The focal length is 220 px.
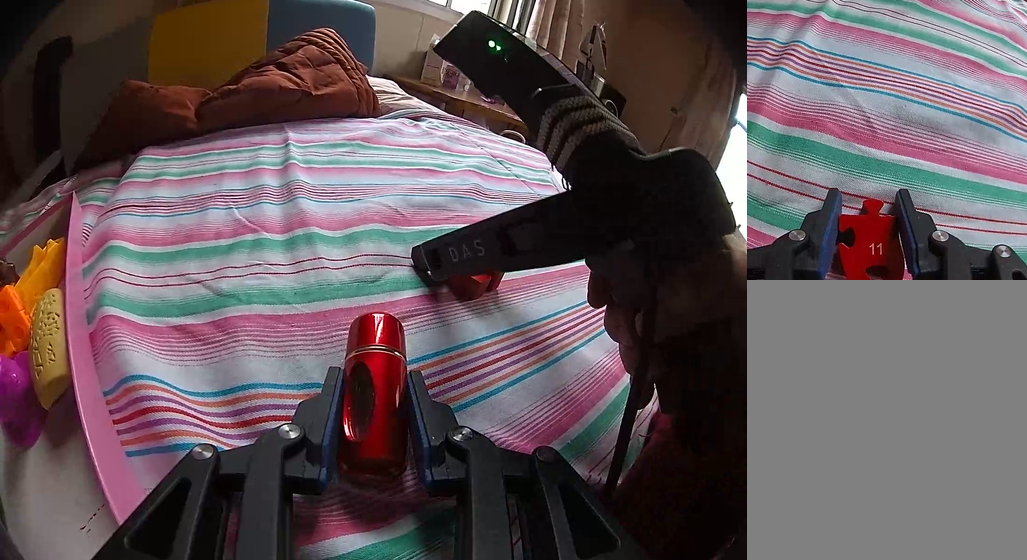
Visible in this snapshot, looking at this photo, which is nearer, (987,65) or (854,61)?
(854,61)

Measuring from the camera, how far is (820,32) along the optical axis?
160 millimetres

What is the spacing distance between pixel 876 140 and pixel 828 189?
0.136 ft

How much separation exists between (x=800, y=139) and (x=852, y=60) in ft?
0.241

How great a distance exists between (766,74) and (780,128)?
4.8 cm

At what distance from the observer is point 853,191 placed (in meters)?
0.118

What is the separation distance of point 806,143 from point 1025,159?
16.4 centimetres

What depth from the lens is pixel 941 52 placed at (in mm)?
175

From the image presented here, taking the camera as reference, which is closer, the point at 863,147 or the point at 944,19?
the point at 863,147

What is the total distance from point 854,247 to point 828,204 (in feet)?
0.085

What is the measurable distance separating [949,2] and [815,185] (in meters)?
0.242

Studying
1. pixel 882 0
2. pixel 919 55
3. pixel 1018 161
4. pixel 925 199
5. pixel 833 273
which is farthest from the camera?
pixel 882 0

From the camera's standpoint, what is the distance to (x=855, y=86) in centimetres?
14.5

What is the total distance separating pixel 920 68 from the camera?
163 millimetres

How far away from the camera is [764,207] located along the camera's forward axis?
104mm

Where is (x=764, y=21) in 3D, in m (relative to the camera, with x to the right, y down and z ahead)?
(-0.114, -0.113, 0.158)

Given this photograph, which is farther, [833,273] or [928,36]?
[928,36]

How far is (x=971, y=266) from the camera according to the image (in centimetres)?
6.6

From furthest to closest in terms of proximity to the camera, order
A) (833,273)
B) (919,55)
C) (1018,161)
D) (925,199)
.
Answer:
(919,55)
(1018,161)
(925,199)
(833,273)

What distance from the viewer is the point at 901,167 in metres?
0.129

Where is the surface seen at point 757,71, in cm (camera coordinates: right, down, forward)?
(-9.7, -5.2, 13.6)

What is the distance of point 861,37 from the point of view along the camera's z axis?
16.6cm

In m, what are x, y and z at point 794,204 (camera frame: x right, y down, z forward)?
(-0.051, 0.036, 0.109)
